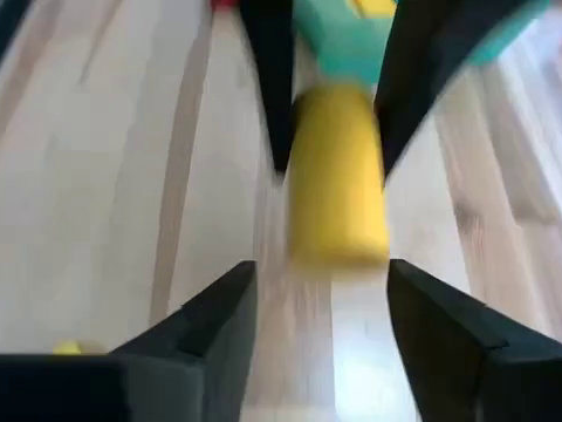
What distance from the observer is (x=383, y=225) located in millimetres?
106

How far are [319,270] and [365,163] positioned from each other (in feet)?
0.11

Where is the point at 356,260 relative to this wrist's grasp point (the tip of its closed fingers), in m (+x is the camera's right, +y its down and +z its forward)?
(0.010, -0.006, -0.006)

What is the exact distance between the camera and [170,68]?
0.935 feet

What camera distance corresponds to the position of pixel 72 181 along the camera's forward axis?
9.11 inches

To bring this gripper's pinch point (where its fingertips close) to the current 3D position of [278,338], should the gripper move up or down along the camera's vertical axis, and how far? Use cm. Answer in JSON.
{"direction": "down", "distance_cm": 4.9}

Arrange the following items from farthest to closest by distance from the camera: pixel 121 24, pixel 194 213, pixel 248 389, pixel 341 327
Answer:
1. pixel 121 24
2. pixel 194 213
3. pixel 341 327
4. pixel 248 389

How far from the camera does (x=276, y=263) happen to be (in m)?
0.22

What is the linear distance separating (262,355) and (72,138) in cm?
18.2

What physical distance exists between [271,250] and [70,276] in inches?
4.36

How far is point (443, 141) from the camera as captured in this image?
0.28 metres

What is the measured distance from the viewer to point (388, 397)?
0.20 meters

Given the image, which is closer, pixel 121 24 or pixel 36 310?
pixel 36 310

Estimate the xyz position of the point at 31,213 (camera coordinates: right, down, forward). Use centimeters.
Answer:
(-14.5, 0.2, 21.8)

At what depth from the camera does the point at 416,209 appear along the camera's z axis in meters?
0.25

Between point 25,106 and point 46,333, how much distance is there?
156 mm

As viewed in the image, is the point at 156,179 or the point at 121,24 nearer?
the point at 156,179

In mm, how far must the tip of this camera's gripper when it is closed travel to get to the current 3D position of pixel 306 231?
15

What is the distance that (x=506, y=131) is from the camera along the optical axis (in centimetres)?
29.8

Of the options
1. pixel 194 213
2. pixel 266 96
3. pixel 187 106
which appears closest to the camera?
pixel 266 96

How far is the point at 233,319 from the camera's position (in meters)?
0.07

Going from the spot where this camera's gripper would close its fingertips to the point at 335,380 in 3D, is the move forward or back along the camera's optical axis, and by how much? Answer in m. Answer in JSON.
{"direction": "forward", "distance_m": 0.087}

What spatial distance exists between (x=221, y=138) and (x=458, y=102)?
194 millimetres

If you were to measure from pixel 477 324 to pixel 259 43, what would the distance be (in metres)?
0.09

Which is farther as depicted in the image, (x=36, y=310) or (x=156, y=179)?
(x=156, y=179)

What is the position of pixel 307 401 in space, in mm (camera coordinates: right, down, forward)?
(13, 96, 190)

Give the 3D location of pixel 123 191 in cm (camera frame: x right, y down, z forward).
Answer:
(-9.7, -1.2, 23.2)
